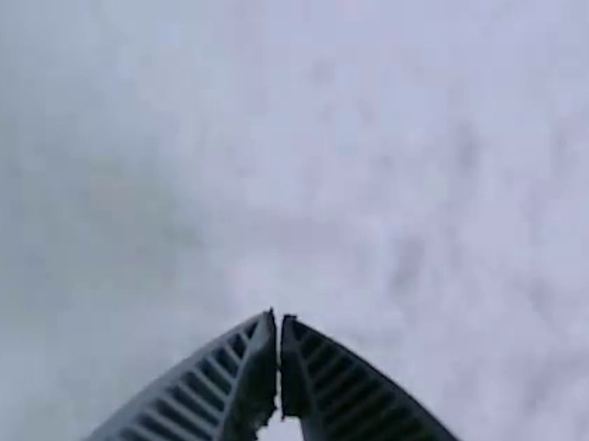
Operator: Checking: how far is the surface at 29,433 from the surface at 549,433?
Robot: 126 millimeters
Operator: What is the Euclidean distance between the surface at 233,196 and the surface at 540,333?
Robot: 82 millimeters
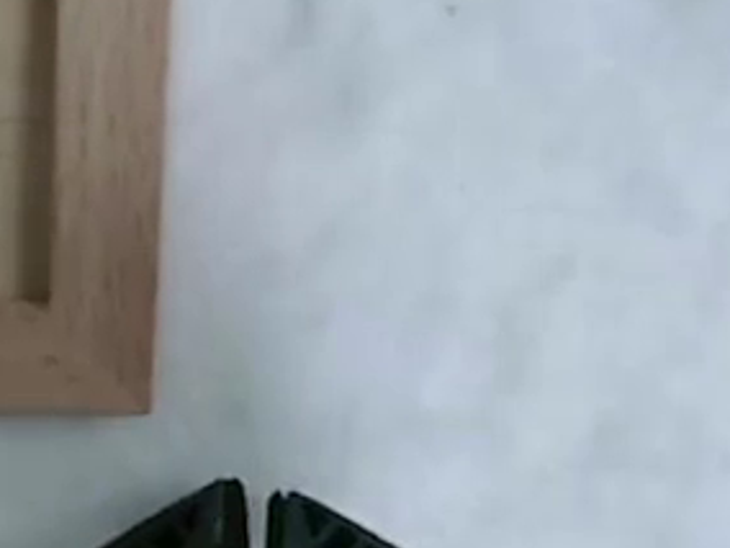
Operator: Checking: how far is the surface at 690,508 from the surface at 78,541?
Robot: 66 millimeters
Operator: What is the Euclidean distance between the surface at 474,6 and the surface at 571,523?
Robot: 55 millimeters
